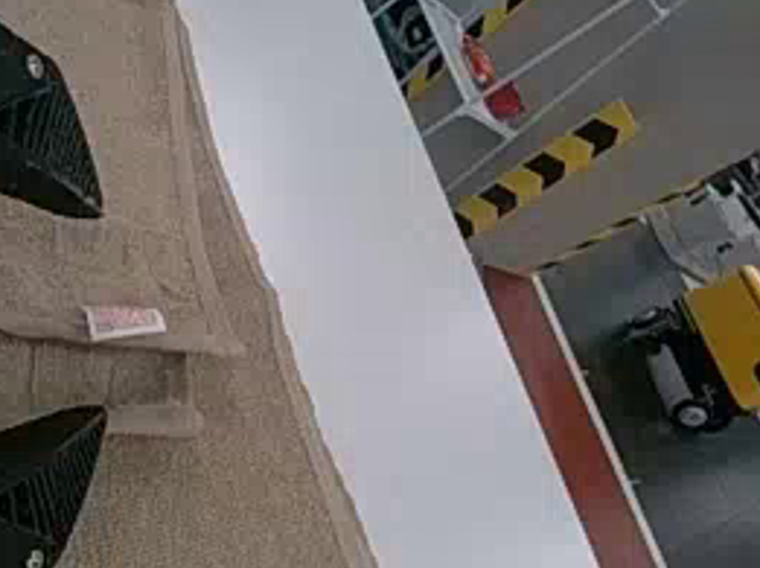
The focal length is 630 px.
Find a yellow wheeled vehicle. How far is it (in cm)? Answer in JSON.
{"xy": [729, 356], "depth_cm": 347.1}
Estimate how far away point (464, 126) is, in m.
2.331
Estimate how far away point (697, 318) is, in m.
3.646
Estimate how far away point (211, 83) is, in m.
0.412
